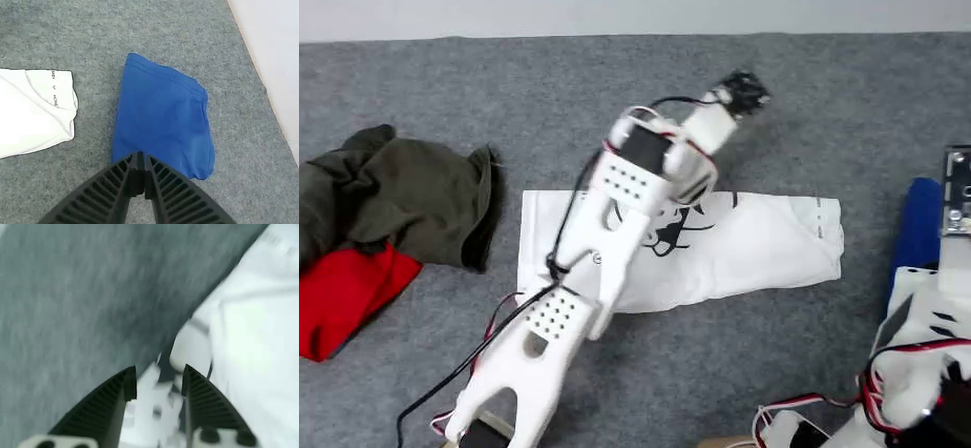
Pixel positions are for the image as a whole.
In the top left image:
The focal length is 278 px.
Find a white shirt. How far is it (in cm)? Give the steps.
Pixel: (15, 112)
Edges: (19, 70), (19, 154)
Apparent span = 154 - 70 = 84 px
Real span: about 10.7 cm
Distance = focal length * real span / apparent span = 278 * 10.7 / 84 = 35.4 cm
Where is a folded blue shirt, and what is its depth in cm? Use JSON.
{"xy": [164, 115], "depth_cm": 40.0}
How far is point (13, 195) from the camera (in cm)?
30.3
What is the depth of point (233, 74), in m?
0.519
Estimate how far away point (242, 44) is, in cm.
56.3
